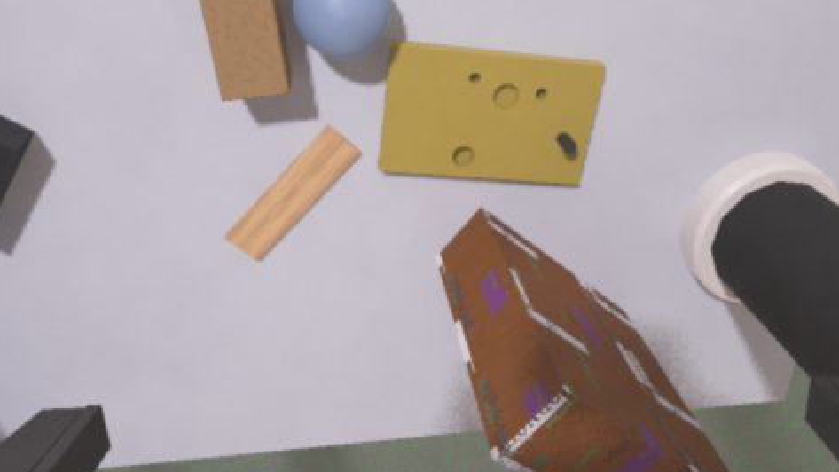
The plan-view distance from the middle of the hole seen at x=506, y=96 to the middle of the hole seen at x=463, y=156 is 37 mm.
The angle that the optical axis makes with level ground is 61°.
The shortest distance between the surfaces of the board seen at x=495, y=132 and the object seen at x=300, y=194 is 10 mm.
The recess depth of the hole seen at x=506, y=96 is 5 mm.
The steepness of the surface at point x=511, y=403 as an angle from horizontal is 90°.
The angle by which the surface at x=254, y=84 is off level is 0°.
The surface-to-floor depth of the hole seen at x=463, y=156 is 8 mm.
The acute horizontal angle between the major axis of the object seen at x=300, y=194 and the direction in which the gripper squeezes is 43°.
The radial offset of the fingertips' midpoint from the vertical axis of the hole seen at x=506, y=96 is 83 mm.
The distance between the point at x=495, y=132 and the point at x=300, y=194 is 105 mm.
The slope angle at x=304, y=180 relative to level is 0°.
